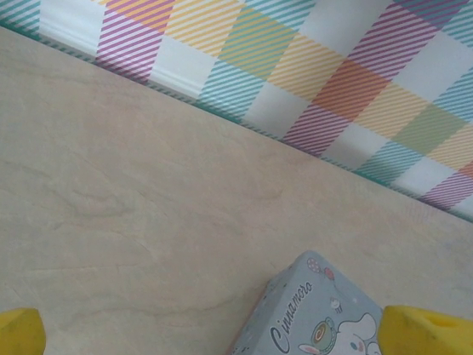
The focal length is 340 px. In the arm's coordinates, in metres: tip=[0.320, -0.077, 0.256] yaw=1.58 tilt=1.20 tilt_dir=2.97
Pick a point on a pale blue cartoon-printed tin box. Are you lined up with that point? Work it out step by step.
Pale blue cartoon-printed tin box: at (306, 346)
Going straight down, the gripper lands: below the picture
Gap right in the picture ≈ 0.169 m
Gap up in the picture ≈ 0.056 m
Picture right, in the arm's axes = (cos(yaw), sin(yaw)) = (cos(1.58), sin(1.58)) = (-0.009, 1.000)
Picture up, in the arm's axes = (-sin(yaw), cos(yaw)) = (-1.000, -0.009)
Move = gap right * picture right + gap up * picture up = 0.169 * (-0.009, 1.000) + 0.056 * (-1.000, -0.009) = (-0.058, 0.168) m
Target = tip + move = (0.320, -0.077) + (-0.058, 0.168) = (0.262, 0.091) m
Distance to move = sqrt((-0.058)^2 + 0.168^2) = 0.178 m
Lined up (within 0.02 m)? 0.178 >= 0.02, so no
